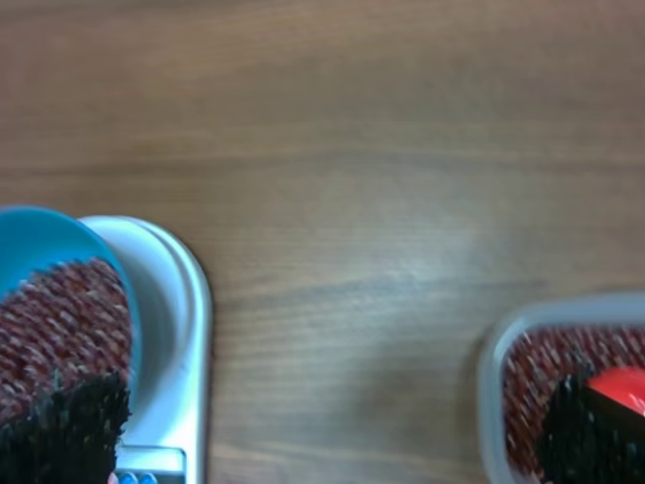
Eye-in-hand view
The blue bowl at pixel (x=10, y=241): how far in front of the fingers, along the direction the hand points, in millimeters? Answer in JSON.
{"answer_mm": 174}
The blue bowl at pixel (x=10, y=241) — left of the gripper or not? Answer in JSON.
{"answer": true}
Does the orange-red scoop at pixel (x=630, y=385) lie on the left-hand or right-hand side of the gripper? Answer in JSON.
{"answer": "right"}
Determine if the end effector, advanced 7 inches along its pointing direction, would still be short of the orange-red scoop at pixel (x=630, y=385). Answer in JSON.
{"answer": false}
